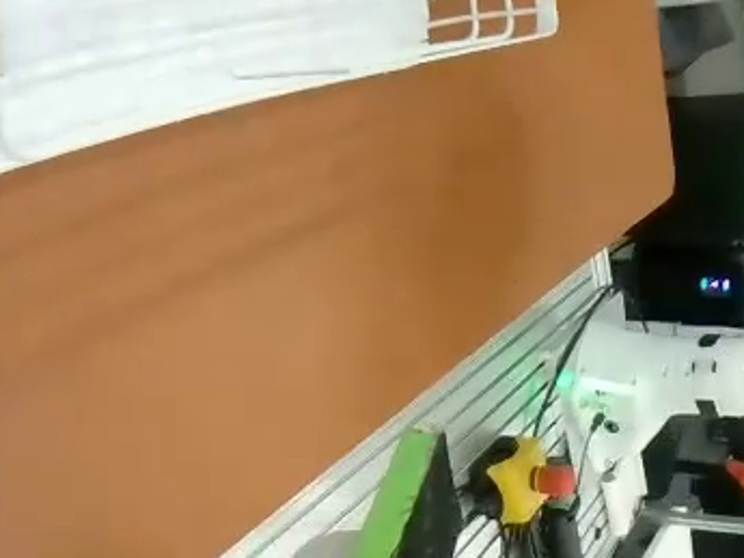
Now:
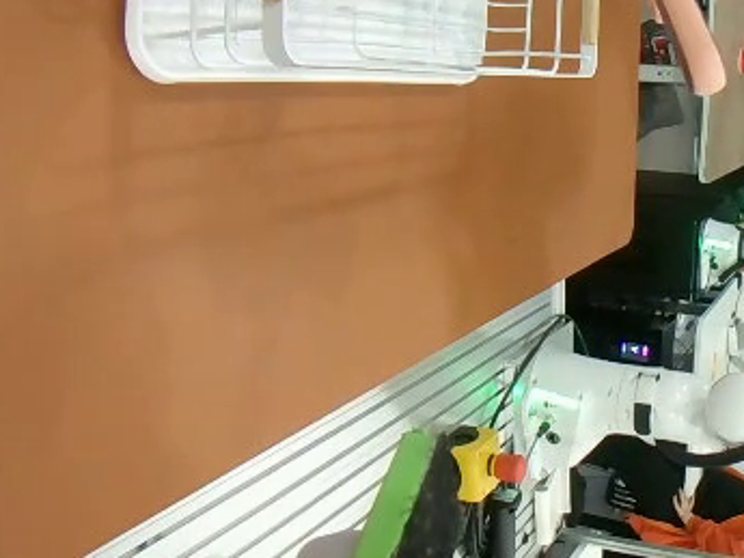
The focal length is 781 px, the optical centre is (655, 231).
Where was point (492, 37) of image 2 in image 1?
[435, 4]
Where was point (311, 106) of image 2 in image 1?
[190, 148]
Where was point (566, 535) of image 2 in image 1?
[646, 516]
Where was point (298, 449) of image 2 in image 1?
[289, 518]
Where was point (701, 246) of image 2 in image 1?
out of view
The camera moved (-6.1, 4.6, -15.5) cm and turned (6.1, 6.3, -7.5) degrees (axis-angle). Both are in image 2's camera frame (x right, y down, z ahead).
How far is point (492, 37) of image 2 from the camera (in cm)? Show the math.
Match in image 1: (435, 4)
Lens distortion: too large to triangulate
Depth by eye ≈ 80.0 cm
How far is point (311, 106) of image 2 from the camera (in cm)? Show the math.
Match in image 1: (190, 148)
Lens distortion: too large to triangulate
Depth by eye ≈ 53.8 cm
